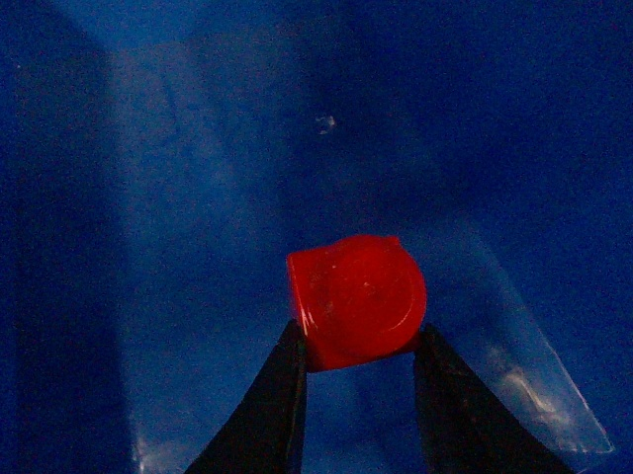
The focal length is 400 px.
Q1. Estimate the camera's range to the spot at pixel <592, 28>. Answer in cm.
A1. 17cm

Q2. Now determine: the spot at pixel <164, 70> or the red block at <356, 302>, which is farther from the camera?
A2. the spot at pixel <164, 70>

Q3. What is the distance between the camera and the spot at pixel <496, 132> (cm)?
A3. 25cm

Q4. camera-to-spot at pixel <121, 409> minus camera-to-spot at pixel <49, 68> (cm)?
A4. -11cm

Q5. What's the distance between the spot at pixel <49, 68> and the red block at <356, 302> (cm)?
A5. 38cm

